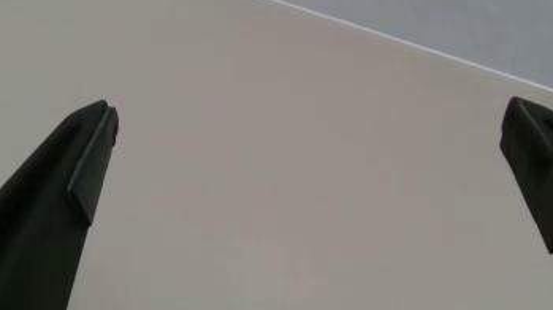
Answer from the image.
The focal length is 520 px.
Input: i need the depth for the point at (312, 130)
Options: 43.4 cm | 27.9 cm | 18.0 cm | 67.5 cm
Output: 43.4 cm
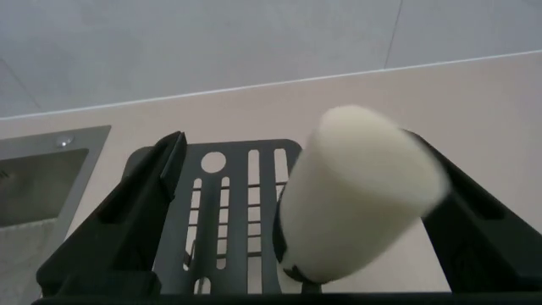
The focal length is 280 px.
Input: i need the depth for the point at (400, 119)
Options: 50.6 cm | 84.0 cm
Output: 50.6 cm
